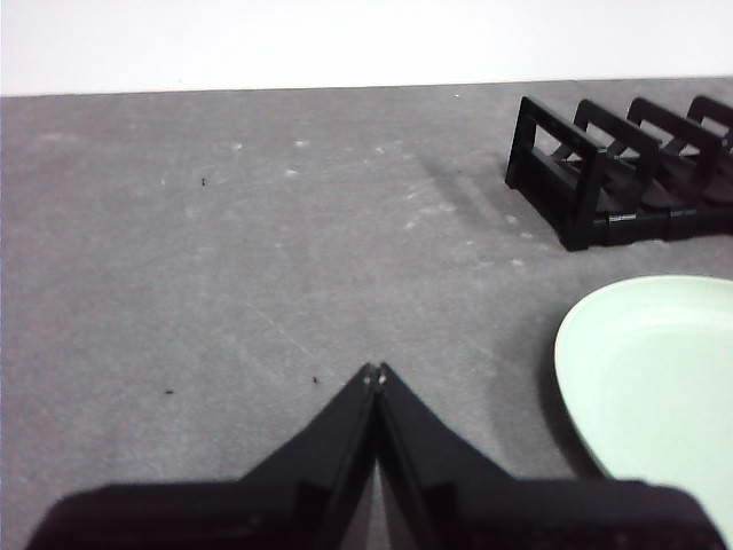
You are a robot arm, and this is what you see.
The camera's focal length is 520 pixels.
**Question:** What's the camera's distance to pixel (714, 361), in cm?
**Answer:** Roughly 28.7 centimetres.

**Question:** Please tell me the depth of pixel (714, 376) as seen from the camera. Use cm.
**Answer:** Roughly 27.8 centimetres.

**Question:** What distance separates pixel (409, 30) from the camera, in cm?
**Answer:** Roughly 68.7 centimetres.

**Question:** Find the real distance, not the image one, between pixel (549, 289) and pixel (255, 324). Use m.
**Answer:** Roughly 0.189 metres.

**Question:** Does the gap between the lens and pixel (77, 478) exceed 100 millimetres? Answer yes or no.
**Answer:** Yes.

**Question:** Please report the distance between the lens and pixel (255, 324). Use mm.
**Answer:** Roughly 303 millimetres.

